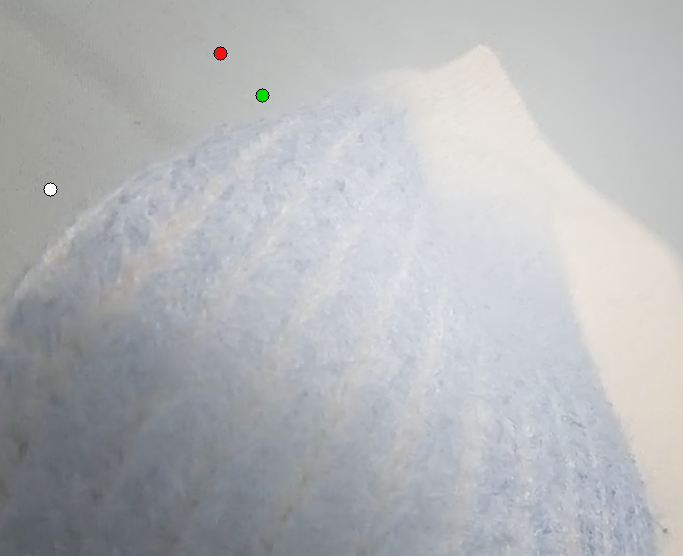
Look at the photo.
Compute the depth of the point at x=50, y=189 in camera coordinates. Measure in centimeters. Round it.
Roughly 23 centimeters.
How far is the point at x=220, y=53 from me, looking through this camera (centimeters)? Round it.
The point at x=220, y=53 sits about 26 centimeters away.
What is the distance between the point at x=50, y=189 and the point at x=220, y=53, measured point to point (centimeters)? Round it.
Around 9 centimeters, point to point.
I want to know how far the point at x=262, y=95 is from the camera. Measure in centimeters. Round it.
I'd say 27 centimeters.
